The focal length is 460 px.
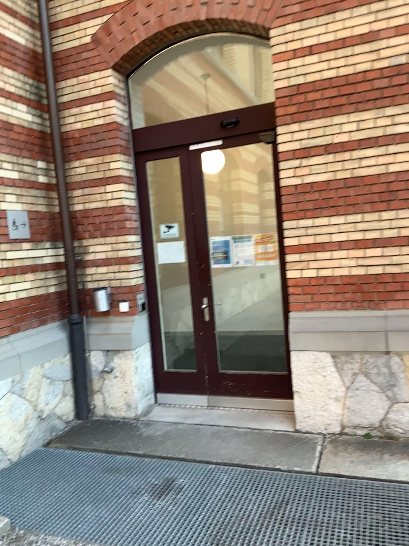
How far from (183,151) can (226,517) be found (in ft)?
10.3

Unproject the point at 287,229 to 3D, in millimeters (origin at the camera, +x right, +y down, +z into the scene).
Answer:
(697, -367, 3854)

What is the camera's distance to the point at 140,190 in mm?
4625

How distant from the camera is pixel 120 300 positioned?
4529 mm

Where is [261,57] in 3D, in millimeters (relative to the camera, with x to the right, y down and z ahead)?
(614, -2314, 4928)

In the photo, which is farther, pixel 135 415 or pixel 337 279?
pixel 135 415

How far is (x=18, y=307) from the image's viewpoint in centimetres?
405

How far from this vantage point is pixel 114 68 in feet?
14.1

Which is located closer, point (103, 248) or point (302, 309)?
point (302, 309)

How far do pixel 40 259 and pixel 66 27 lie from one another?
7.39 feet

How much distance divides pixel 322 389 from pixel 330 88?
243cm

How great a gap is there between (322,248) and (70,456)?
2.67 m

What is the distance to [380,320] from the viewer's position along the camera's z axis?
11.7 ft

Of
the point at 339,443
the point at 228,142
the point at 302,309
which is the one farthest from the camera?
the point at 228,142

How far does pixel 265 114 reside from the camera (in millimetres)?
4085

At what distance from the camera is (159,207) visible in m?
4.68

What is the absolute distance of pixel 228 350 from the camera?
4.49 meters

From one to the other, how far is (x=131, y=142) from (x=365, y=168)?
2.24 meters

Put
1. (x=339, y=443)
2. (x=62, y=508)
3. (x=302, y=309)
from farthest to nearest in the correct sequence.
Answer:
(x=302, y=309), (x=339, y=443), (x=62, y=508)

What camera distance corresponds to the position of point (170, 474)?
335cm

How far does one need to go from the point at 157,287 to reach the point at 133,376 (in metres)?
0.92

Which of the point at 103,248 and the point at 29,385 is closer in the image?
the point at 29,385

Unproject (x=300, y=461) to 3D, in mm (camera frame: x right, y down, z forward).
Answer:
(701, 1372, 3368)
